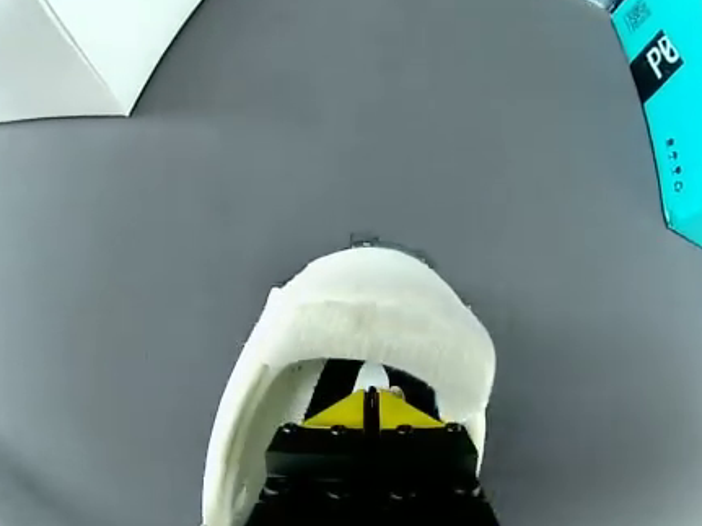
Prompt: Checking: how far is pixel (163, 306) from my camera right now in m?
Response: 0.161m

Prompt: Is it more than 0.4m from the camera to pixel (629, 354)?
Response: no

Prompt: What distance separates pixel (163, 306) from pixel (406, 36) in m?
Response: 0.232m

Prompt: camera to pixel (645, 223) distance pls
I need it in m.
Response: 0.188m

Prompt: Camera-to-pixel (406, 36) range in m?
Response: 0.201m

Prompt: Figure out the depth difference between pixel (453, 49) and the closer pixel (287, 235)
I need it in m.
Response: 0.030m

